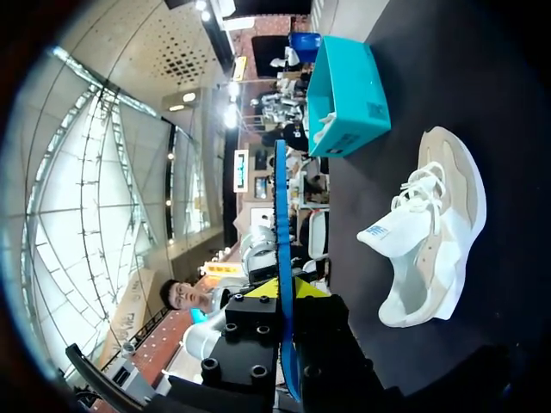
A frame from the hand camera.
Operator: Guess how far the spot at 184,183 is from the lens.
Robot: 5.8 metres
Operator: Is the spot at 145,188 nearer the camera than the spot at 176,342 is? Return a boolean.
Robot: false
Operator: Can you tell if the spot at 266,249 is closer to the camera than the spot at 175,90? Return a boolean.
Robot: true
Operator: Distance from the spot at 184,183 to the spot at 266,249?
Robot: 6.7 metres
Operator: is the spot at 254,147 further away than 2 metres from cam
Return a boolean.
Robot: true
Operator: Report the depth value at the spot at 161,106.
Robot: 4.4 metres
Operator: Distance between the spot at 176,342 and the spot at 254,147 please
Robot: 6.1 metres
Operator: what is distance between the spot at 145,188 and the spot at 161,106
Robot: 3.0 metres
